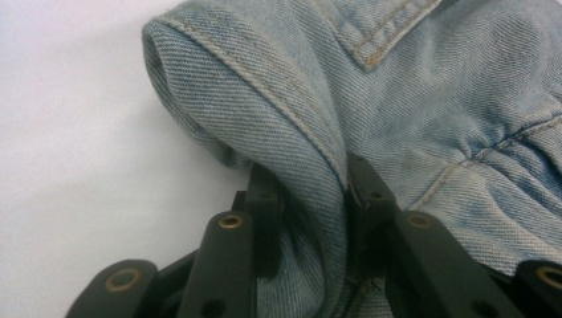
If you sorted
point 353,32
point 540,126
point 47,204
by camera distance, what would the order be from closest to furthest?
point 47,204 < point 353,32 < point 540,126

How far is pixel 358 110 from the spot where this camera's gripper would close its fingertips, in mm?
41

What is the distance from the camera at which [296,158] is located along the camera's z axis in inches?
3.16

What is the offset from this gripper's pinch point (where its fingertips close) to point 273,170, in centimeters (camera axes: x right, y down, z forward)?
(-1.2, -0.4, -3.0)

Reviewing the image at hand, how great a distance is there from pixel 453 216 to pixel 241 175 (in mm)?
94

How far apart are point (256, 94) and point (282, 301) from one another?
0.059m

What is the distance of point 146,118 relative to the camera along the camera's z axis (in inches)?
5.32

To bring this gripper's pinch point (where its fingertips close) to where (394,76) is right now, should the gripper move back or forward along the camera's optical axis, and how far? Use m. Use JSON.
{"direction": "forward", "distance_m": 0.036}

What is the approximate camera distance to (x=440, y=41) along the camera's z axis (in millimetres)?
165

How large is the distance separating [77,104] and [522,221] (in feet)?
0.702

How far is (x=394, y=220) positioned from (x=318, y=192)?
21 millimetres

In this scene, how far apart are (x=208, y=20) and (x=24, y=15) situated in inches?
4.42

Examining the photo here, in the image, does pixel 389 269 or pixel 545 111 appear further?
pixel 545 111

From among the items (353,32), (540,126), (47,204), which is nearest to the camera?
(47,204)

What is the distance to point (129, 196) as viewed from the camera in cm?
12.5

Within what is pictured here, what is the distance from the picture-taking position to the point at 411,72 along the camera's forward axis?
0.501 feet

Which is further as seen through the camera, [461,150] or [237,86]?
[461,150]

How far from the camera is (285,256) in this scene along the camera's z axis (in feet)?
0.280

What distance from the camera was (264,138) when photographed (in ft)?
0.260

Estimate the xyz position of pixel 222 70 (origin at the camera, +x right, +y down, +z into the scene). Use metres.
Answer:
(-0.016, -0.023, 0.076)

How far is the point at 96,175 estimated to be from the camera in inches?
4.82

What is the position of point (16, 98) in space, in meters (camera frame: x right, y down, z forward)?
(-0.111, -0.025, 0.120)

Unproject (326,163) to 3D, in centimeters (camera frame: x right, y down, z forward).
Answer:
(1.3, 0.1, 8.3)

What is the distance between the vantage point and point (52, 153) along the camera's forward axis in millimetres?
119

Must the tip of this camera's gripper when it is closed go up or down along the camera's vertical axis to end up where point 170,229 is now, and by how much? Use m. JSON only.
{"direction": "down", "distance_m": 0.024}

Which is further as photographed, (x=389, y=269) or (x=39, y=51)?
(x=39, y=51)

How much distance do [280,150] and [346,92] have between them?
6.1 cm
